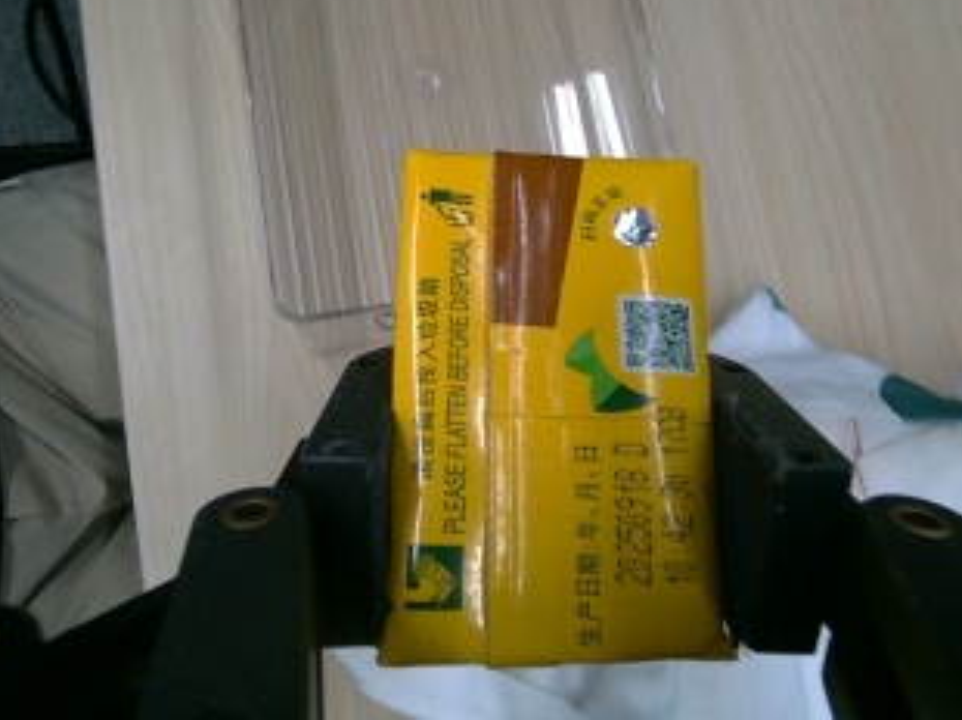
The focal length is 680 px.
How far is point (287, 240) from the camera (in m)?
0.309
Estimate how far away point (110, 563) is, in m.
0.377
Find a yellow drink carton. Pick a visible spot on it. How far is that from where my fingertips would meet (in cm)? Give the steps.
Where the fingertips would meet: pixel (530, 386), depth ≈ 11.2 cm
Yellow drink carton: pixel (550, 408), depth ≈ 8.1 cm
Forward = object depth − fingertip depth = 8.1 − 11.2 = -3.1 cm
Right of the fingertips ≈ 0.0 cm
Down from the fingertips ≈ 0.1 cm
Straight-line distance = √(forward² + right² + down²) = √((-3.1)² + 0.0² + 0.1²) = 3.1 cm
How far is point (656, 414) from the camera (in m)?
0.082
